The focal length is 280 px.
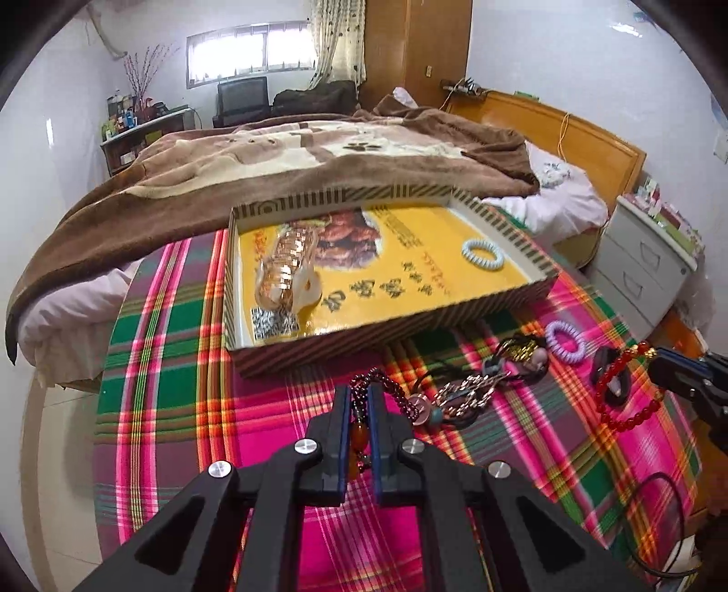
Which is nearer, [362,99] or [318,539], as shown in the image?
[318,539]

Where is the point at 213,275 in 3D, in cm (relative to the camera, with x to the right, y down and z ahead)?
(-15.7, -4.6, 26.6)

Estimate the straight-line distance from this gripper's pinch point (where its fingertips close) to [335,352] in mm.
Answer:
72

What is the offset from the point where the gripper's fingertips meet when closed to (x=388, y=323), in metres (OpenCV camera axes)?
(0.019, -0.032, 0.061)

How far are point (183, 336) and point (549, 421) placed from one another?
1.023ft

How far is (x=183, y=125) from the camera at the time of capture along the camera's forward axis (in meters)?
1.391

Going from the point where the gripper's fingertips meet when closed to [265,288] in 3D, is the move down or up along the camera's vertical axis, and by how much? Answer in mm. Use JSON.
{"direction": "up", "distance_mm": 57}

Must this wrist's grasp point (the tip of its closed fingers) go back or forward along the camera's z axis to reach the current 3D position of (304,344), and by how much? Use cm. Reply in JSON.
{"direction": "forward", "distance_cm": 4.9}

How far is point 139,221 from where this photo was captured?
397 millimetres

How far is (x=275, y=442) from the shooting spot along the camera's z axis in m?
0.159

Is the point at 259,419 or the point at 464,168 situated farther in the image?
the point at 464,168

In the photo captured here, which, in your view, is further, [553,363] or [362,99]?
[362,99]

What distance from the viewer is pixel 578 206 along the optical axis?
0.707 metres

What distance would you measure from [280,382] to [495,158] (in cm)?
113.5

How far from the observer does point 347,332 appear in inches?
7.24

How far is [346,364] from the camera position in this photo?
0.668 ft

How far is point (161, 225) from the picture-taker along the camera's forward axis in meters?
0.388

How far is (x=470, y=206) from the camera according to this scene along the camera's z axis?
0.364 metres

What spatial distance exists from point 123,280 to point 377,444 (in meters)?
0.446

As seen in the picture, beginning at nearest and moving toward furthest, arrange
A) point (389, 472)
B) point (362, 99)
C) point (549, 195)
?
point (389, 472) → point (549, 195) → point (362, 99)

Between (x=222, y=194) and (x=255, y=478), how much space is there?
1.936 ft

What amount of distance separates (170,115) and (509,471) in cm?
242.5

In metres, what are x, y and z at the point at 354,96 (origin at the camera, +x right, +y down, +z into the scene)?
(-0.057, -1.875, 1.812)

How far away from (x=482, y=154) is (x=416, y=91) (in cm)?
107.4

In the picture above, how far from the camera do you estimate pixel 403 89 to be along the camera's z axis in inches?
56.42

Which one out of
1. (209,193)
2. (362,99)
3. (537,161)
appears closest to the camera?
(209,193)

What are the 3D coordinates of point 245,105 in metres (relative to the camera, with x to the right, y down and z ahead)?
(-0.951, -1.757, 1.667)
